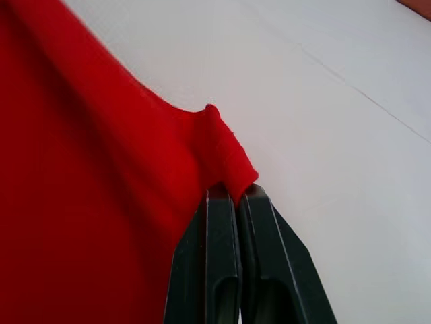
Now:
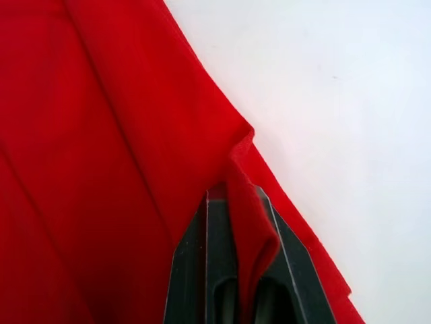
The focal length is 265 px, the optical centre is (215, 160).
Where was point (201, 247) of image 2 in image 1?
on the gripper
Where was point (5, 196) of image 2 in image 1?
out of view
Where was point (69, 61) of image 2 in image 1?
out of view
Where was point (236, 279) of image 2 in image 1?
on the gripper
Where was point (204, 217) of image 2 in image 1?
on the gripper
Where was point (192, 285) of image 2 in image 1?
on the gripper
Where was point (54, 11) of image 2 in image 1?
out of view
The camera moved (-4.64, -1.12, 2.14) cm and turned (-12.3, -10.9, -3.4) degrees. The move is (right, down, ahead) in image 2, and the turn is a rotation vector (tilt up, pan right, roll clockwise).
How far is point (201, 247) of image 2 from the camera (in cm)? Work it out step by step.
Same point in image 1: it moves with the camera, so can't triangulate
Depth by eye ≈ 6.2 cm
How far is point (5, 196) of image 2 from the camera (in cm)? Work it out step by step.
Same point in image 1: out of view, so can't triangulate
Depth by eye ≈ 9.4 cm
